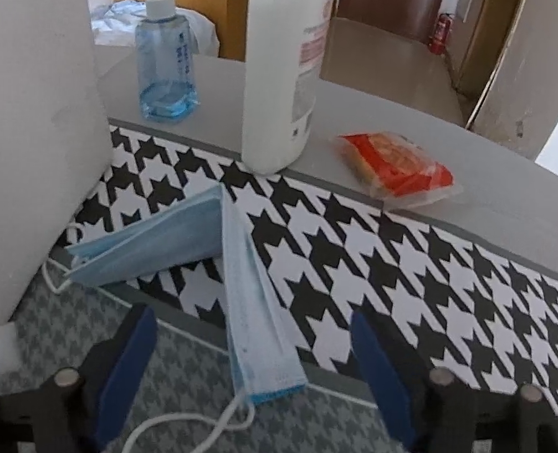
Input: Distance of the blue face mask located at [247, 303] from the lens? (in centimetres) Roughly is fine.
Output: Looks like 13 cm.
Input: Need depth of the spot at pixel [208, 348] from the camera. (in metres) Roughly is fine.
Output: It's 0.15 m away.
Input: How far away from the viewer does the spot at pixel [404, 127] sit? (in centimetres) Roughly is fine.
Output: Roughly 29 cm from the viewpoint.
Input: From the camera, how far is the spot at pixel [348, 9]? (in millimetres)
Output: 2970 mm.
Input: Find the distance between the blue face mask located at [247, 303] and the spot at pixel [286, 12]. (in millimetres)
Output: Somewhere around 141 mm.
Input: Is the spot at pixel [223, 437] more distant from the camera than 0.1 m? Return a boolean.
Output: True
